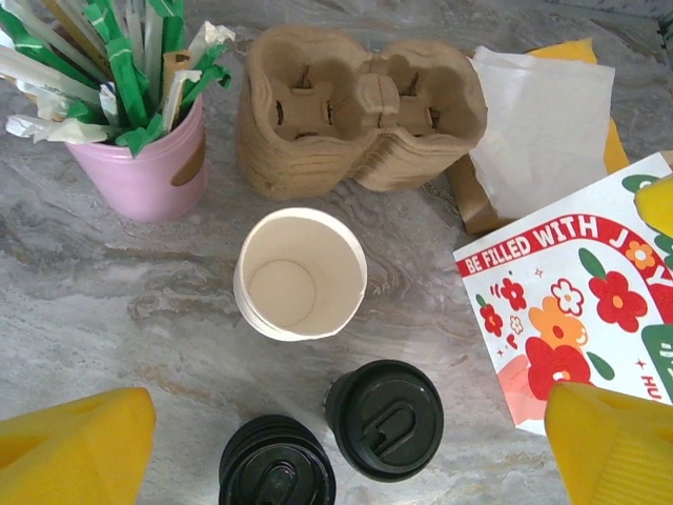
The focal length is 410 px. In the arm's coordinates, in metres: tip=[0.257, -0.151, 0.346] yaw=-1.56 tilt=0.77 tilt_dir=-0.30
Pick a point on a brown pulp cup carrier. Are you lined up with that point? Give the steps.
Brown pulp cup carrier: at (332, 110)
Where the gripper would land if lowered vertically: (250, 381)
Offset right in the picture ≈ 0.050 m
Offset up in the picture ≈ 0.230 m
Picture right, in the arm's axes = (cos(yaw), sin(yaw)) = (cos(-1.56), sin(-1.56)) = (0.011, -1.000)
Picture up, in the arm's axes = (-sin(yaw), cos(yaw)) = (1.000, 0.011)
Move = offset right · picture right + offset up · picture up = 0.050 · (0.011, -1.000) + 0.230 · (1.000, 0.011) = (0.231, -0.047) m
New position = tip + move = (0.257, -0.151) + (0.231, -0.047) = (0.488, -0.198) m
Length of the move = √(0.231² + (-0.047)²) = 0.236 m
Lined up (within 0.02 m)? 0.236 ≥ 0.02, so no
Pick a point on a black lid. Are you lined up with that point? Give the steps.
Black lid: at (391, 426)
Where the gripper would land if lowered vertically: (250, 381)
Offset right in the picture ≈ 0.096 m
Offset up in the picture ≈ -0.031 m
Picture right, in the arm's axes = (cos(yaw), sin(yaw)) = (cos(-1.56), sin(-1.56)) = (0.011, -1.000)
Picture up, in the arm's axes = (-sin(yaw), cos(yaw)) = (1.000, 0.011)
Move = offset right · picture right + offset up · picture up = 0.096 · (0.011, -1.000) + (-0.031) · (1.000, 0.011) = (-0.030, -0.096) m
New position = tip + move = (0.257, -0.151) + (-0.030, -0.096) = (0.227, -0.247) m
Length of the move = √((-0.030)² + (-0.096)²) = 0.101 m
Lined up (within 0.02 m)? 0.101 ≥ 0.02, so no
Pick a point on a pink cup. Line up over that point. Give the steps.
Pink cup: at (155, 186)
Where the gripper would land if lowered vertically: (250, 381)
Offset right in the picture ≈ -0.090 m
Offset up in the picture ≈ 0.151 m
Picture right, in the arm's axes = (cos(yaw), sin(yaw)) = (cos(-1.56), sin(-1.56)) = (0.011, -1.000)
Picture up, in the arm's axes = (-sin(yaw), cos(yaw)) = (1.000, 0.011)
Move = offset right · picture right + offset up · picture up = -0.090 · (0.011, -1.000) + 0.151 · (1.000, 0.011) = (0.150, 0.092) m
New position = tip + move = (0.257, -0.151) + (0.150, 0.092) = (0.407, -0.059) m
Length of the move = √(0.150² + 0.092²) = 0.176 m
Lined up to begin with (within 0.02 m)? 0.176 ≥ 0.02, so no
